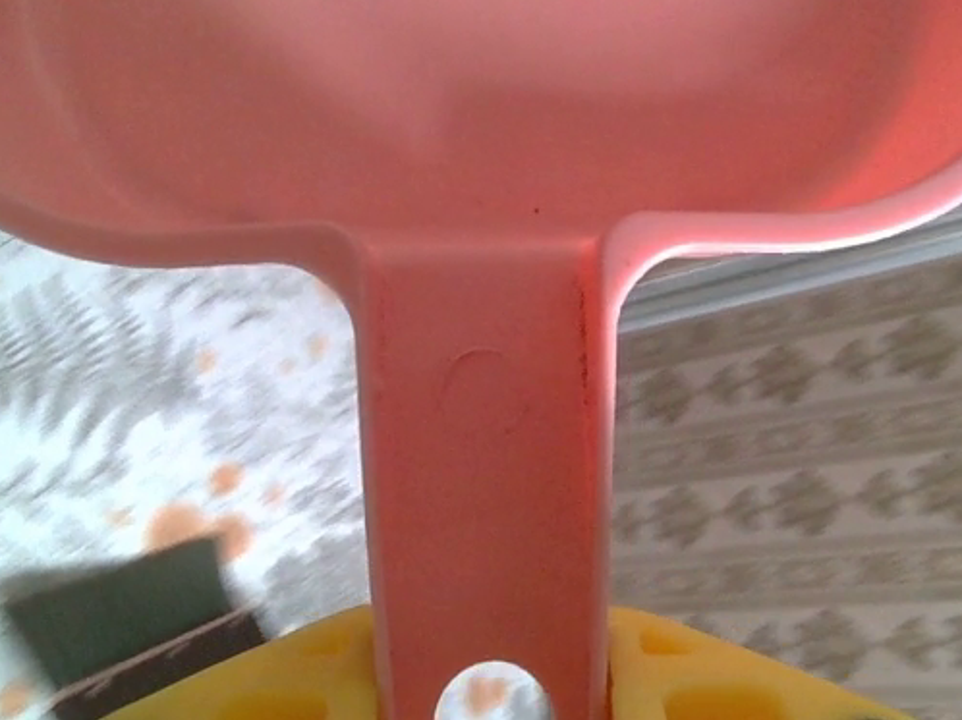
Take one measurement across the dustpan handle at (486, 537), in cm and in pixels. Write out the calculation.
Actual span ≈ 2.3 cm
Edges: (369, 537), (605, 537)
Span in pixels = 605 − 369 = 236 px
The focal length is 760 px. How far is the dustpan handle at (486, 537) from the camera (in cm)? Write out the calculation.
Depth = focal length × actual span ÷ span in pixels = 760 × 2.3 ÷ 236 = 7.4 cm
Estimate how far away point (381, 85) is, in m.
0.11
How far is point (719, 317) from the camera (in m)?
0.88
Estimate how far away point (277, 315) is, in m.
0.58
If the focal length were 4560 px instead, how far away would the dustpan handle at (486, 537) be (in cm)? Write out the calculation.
Depth = focal length × actual span ÷ span in pixels = 4560 × 2.3 ÷ 236 = 44.4 cm
